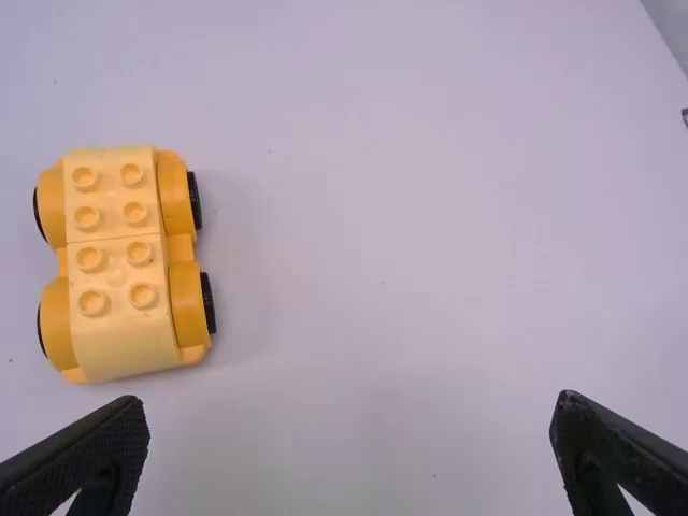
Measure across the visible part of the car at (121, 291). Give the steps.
True span ≈ 8.7 cm
Edge pixels: (102, 148), (133, 375)
Apparent span = √((133 - 102)² + (375 - 148)²) = 229 px
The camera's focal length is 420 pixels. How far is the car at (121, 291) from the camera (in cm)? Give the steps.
Depth = focal length × true span / apparent span = 420 × 8.7 / 229 = 16.0 cm
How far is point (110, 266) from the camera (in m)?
0.149
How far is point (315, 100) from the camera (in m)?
0.240
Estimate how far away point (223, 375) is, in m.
0.184
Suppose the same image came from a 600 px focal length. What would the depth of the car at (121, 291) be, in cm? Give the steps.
Depth = focal length × true span / apparent span = 600 × 8.7 / 229 = 22.8 cm
